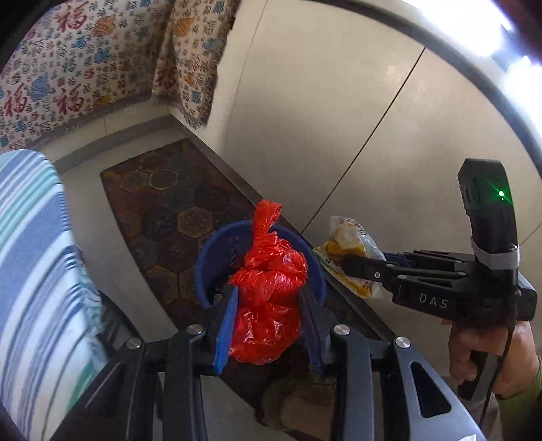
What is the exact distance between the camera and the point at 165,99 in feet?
2.200

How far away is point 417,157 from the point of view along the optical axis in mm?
319

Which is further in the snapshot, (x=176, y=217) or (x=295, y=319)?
(x=176, y=217)

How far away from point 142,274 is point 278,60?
2.316 ft

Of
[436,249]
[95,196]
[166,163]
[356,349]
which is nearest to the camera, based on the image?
[356,349]

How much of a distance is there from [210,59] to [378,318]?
1.047m

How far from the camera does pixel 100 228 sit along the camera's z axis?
1.799 feet

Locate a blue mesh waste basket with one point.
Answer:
[210, 258]

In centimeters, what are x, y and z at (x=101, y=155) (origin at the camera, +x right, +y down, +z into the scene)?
(-79.8, -37.5, 70.8)

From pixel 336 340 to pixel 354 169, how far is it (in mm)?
450

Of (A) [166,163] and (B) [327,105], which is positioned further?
(A) [166,163]

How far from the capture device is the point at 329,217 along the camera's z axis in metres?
0.559

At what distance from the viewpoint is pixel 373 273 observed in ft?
0.500

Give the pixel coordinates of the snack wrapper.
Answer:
[349,251]

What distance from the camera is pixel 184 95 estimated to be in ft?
2.038

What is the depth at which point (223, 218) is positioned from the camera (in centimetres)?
73.9

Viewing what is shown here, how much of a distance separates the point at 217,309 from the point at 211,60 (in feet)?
2.428

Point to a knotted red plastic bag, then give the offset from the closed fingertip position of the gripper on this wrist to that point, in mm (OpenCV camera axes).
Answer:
(268,288), offset (0, -5, -20)

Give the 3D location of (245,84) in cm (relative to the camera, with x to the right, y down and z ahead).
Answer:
(-6.8, -44.0, 50.0)

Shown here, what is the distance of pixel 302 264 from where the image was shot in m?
0.130
